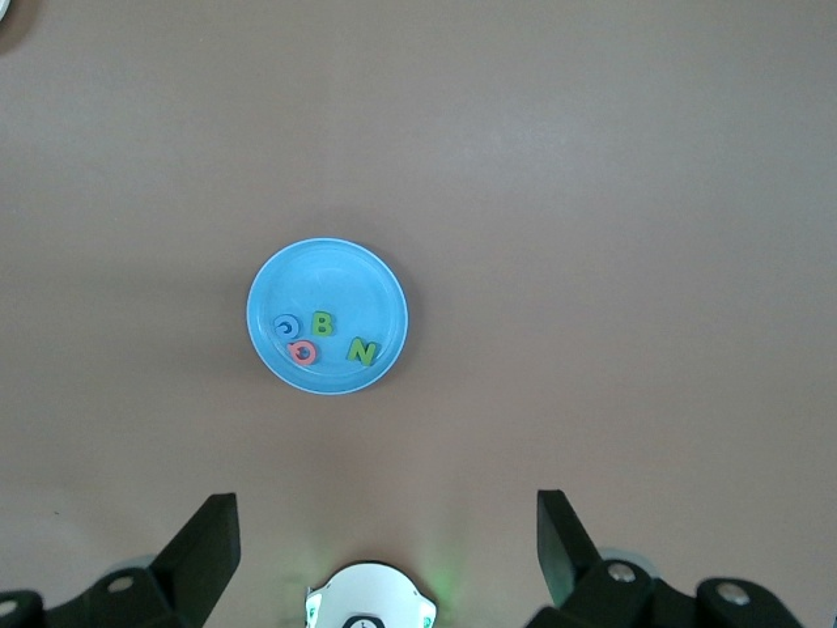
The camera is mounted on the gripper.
Prompt: Tell me how wide the blue plate is.
[1] 197 millimetres [2] 351 millimetres
Response: 1

Prompt: i need the depth for the blue plate
[1] 1389 millimetres [2] 638 millimetres [3] 3021 millimetres [4] 6571 millimetres
Response: 2

